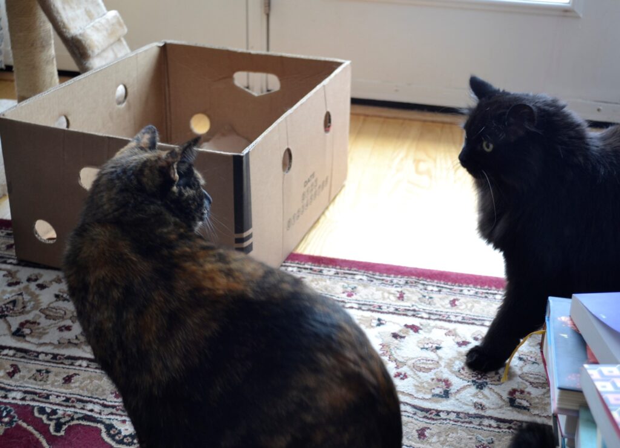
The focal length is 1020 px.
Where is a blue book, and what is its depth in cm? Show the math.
Pixel: (564, 358)
Edge pixels: (558, 297), (569, 415)
Apparent size = √((569 - 558)² + (415 - 297)²) = 119 px
True size ≈ 12.8 cm
Distance = focal length × true size / apparent size = 1020 × 12.8 / 119 = 109.7 cm
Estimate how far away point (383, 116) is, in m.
1.973
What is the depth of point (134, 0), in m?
1.981
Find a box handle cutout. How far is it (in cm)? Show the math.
Pixel: (257, 82)
Edge pixels: (232, 78), (279, 85)
Apparent size = √((279 - 232)² + (85 - 78)²) = 48 px
True size ≈ 9.2 cm
Distance = focal length × true size / apparent size = 1020 × 9.2 / 48 = 195.5 cm
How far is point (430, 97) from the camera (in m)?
1.969
